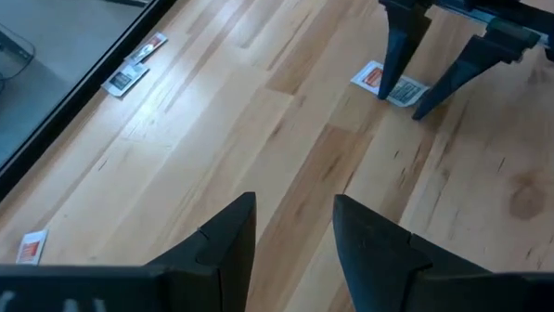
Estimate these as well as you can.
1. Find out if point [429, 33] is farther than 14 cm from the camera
Yes.
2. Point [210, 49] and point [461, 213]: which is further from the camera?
point [210, 49]
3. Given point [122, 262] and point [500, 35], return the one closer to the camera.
point [500, 35]
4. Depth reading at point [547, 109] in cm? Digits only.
22.3
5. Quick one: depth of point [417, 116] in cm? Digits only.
24.8
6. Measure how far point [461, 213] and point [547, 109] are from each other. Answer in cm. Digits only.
10.5
